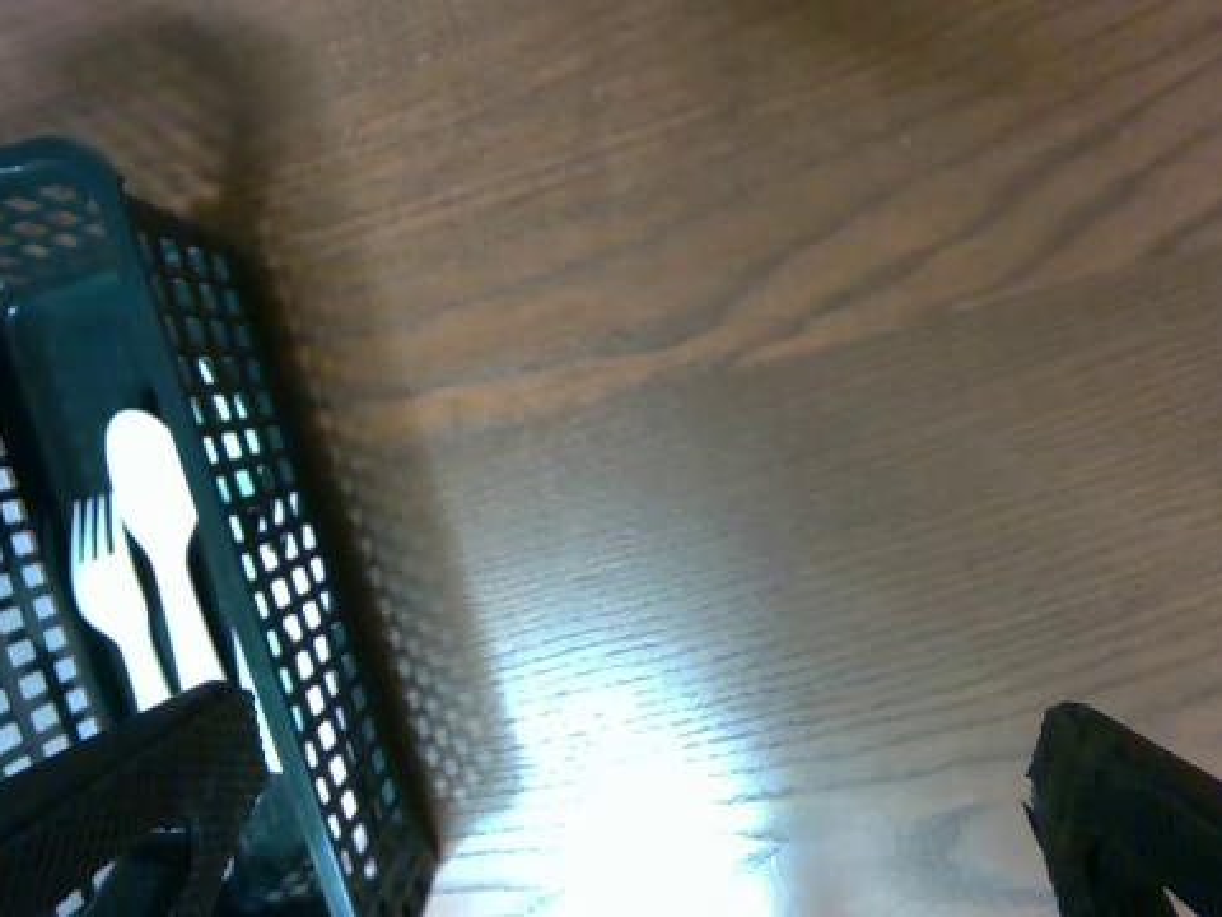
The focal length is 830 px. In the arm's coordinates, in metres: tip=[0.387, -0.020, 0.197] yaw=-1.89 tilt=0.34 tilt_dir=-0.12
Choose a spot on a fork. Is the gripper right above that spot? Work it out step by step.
Fork: pixel (113, 602)
Spot straight below the gripper: (681, 499)
Offset right in the image ≈ -0.215 m
Offset up in the image ≈ -0.042 m
Image right, in the arm's axes = (cos(yaw), sin(yaw)) = (cos(-1.89), sin(-1.89)) = (-0.314, -0.949)
Image up, in the arm's axes = (-sin(yaw), cos(yaw)) = (0.949, -0.314)
Move = offset right · image right + offset up · image up = -0.215 · (-0.314, -0.949) + (-0.042) · (0.949, -0.314) = (0.028, 0.217) m
Target = tip + move = (0.387, -0.020) + (0.028, 0.217) = (0.415, 0.197) m
Distance to move = √(0.028² + 0.217²) = 0.219 m
Lined up (within 0.02 m)? 0.219 ≥ 0.02, so no
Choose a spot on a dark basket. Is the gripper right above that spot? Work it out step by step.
Dark basket: pixel (44, 306)
Spot straight below the gripper: (681, 499)
Offset right in the image ≈ -0.240 m
Offset up in the image ≈ 0.069 m
Image right, in the arm's axes = (cos(yaw), sin(yaw)) = (cos(-1.89), sin(-1.89)) = (-0.314, -0.949)
Image up, in the arm's axes = (-sin(yaw), cos(yaw)) = (0.949, -0.314)
Move = offset right · image right + offset up · image up = -0.240 · (-0.314, -0.949) + 0.069 · (0.949, -0.314) = (0.141, 0.206) m
Target = tip + move = (0.387, -0.020) + (0.141, 0.206) = (0.528, 0.186) m
Distance to move = √(0.141² + 0.206²) = 0.250 m
Lined up (within 0.02 m)? 0.250 ≥ 0.02, so no
